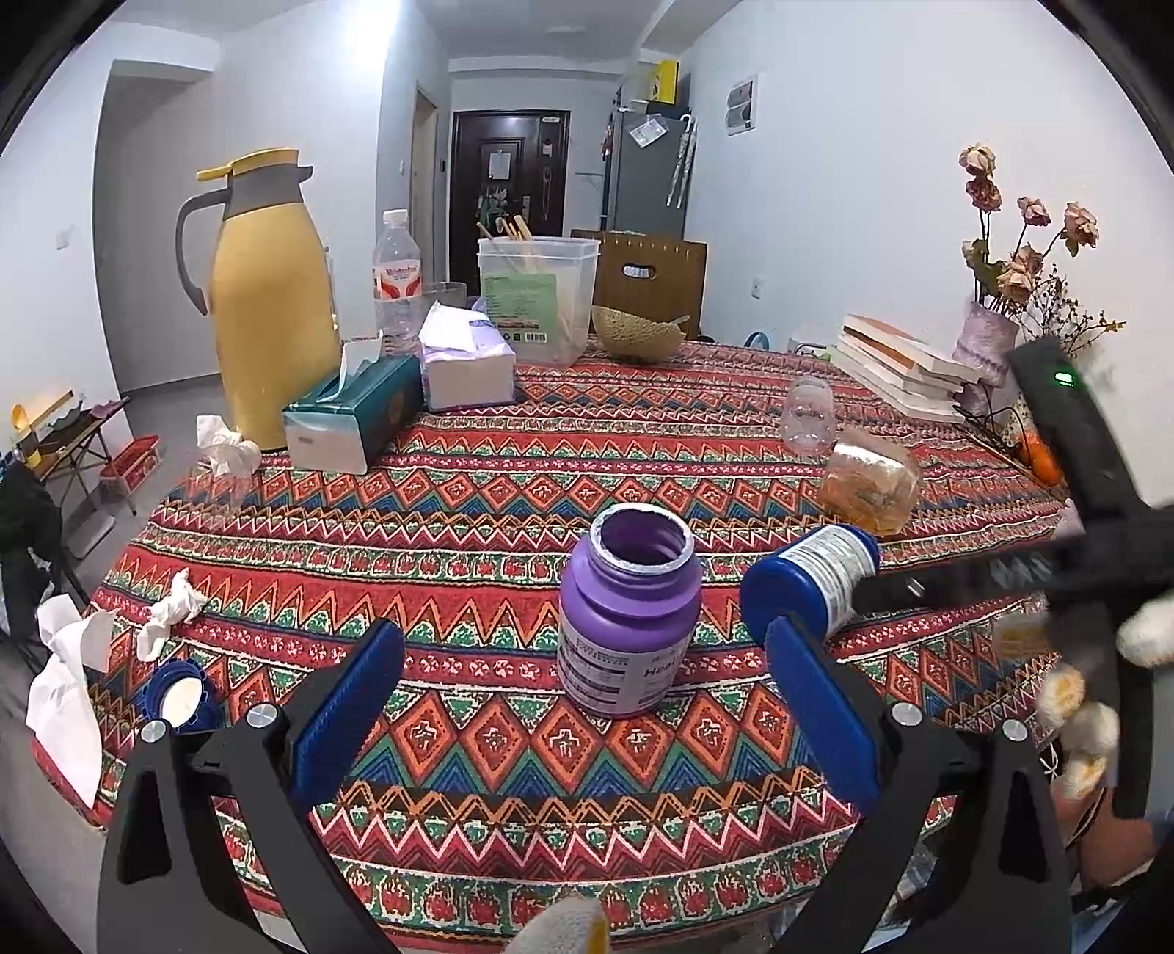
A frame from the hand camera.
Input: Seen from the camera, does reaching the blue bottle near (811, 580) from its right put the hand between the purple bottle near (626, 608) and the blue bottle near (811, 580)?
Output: no
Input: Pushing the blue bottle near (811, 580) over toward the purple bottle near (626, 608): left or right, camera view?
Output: left
